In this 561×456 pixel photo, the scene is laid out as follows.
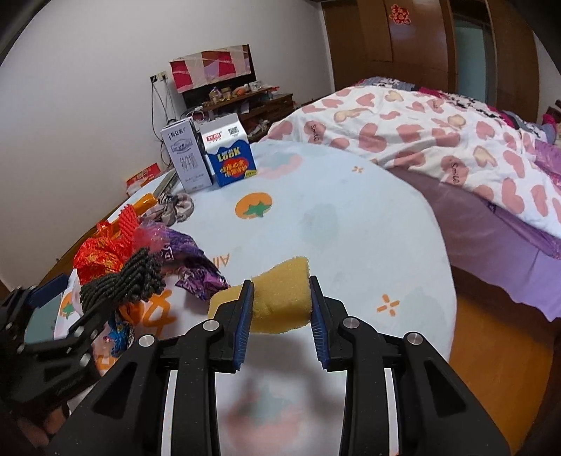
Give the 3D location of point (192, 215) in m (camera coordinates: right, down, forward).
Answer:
(-0.133, -0.023, 0.322)

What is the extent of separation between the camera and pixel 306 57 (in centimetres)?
268.3

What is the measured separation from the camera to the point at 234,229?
10.81 inches

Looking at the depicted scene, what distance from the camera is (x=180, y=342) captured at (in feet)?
0.220

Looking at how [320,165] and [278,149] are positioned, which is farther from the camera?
[278,149]

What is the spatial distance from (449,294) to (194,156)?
402mm

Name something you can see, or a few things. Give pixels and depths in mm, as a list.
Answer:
- yellow sponge (281, 298): 100 mm

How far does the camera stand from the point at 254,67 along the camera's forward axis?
214.5cm

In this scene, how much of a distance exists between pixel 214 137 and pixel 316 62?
3.819 metres

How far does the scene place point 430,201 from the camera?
57.4 centimetres

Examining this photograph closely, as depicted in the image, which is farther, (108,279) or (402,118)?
(402,118)

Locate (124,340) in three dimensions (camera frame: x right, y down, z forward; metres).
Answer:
(-0.149, 0.107, 0.153)

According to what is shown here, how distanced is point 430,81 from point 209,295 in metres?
3.335

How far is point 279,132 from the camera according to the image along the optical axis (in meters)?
0.900

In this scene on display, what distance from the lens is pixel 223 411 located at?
11.6cm

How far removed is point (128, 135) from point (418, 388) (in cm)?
223.2

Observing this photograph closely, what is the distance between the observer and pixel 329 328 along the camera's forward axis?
7.4 centimetres

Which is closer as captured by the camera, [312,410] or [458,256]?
[312,410]
